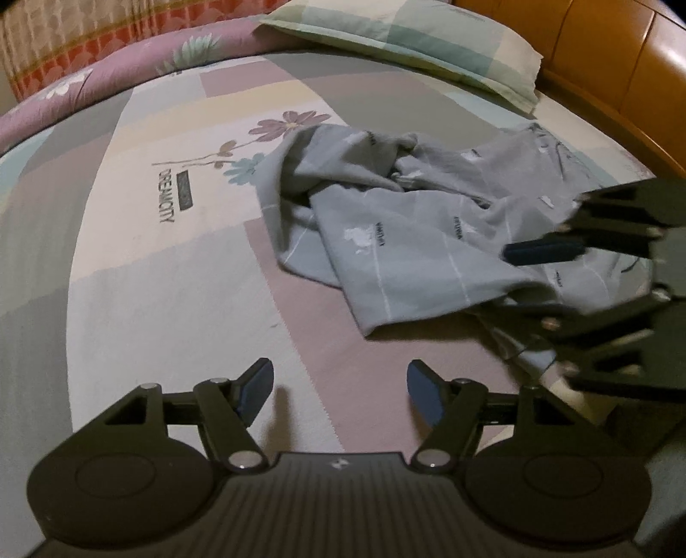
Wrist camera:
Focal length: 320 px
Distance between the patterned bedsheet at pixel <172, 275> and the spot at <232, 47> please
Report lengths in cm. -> I'd say 74.8 centimetres.
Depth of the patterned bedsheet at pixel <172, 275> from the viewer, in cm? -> Around 22.2 centimetres.
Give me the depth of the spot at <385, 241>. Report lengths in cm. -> The camera is 21.2 centimetres from the spot at <385, 241>.
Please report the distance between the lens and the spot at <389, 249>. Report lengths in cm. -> Around 20.8 centimetres.
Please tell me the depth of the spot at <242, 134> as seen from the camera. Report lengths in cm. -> It's 36.5 centimetres away.
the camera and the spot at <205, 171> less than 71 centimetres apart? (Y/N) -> Y
